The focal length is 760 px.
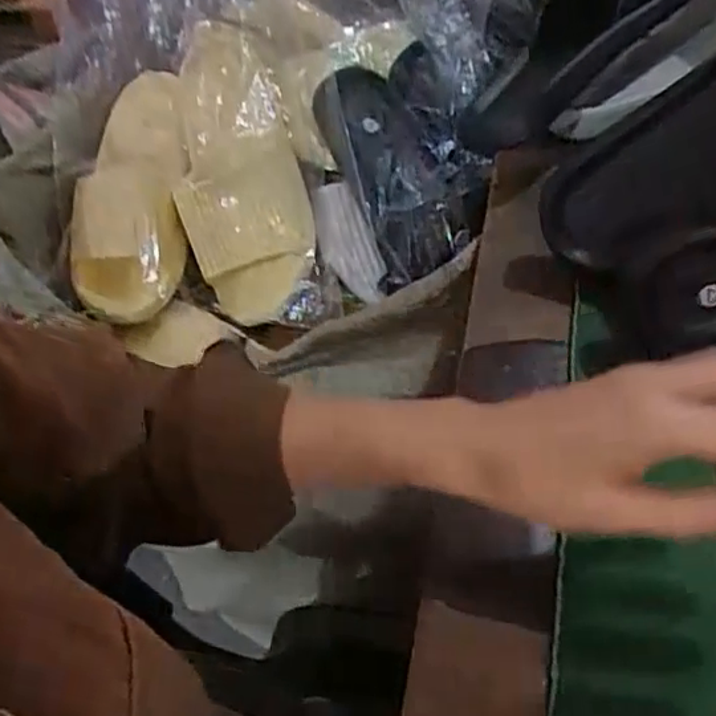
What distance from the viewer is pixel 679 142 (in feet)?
1.49

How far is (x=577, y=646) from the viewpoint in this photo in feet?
1.26

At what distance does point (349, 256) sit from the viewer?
2.168 ft

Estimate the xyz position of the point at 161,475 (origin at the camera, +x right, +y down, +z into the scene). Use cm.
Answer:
(-10.0, 6.0, 38.5)

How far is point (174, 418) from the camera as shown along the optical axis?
1.236 ft

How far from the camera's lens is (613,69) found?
58.3 centimetres

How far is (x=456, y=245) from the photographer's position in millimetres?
589

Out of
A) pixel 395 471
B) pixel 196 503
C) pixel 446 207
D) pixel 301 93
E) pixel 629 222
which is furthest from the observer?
pixel 301 93

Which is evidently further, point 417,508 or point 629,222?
point 417,508

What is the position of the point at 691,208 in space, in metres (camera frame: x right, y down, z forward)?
(0.195, -0.087, 0.444)

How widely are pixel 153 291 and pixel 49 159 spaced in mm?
169

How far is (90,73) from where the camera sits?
0.73 metres

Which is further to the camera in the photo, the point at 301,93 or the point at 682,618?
the point at 301,93

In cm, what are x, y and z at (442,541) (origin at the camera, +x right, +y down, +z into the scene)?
(7.1, 15.4, 63.7)

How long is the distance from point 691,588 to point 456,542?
0.27m

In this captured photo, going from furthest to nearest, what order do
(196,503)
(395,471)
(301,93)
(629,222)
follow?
(301,93) → (629,222) → (196,503) → (395,471)

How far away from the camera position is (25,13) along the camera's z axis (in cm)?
195.3

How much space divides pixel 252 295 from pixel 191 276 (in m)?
0.06

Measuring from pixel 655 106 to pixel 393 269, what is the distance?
0.770 feet

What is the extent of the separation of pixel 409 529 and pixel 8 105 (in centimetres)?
55.8

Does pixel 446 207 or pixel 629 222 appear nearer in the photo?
pixel 629 222

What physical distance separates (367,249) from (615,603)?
0.36 metres

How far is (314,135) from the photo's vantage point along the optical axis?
0.67m
